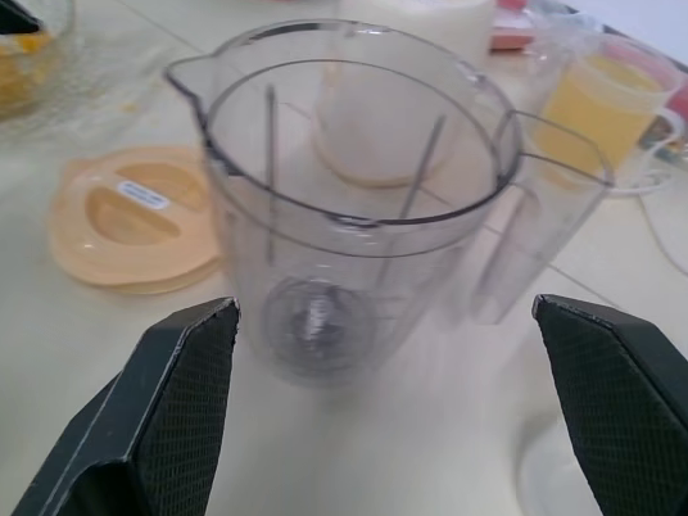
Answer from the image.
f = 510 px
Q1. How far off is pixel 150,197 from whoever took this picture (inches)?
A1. The distance from the camera to pixel 150,197 is 14.4 inches.

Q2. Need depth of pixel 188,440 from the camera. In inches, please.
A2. From the viewpoint of this photo, pixel 188,440 is 2.7 inches away.

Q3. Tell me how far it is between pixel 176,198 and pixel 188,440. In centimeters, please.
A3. distance from pixel 176,198 to pixel 188,440 is roughly 33.6 centimeters

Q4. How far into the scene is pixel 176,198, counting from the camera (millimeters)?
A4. Pixel 176,198 is at a depth of 382 millimeters.

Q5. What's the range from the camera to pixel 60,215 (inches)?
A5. Relative to the camera, pixel 60,215 sits at a depth of 13.6 inches.

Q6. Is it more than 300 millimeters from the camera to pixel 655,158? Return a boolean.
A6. True

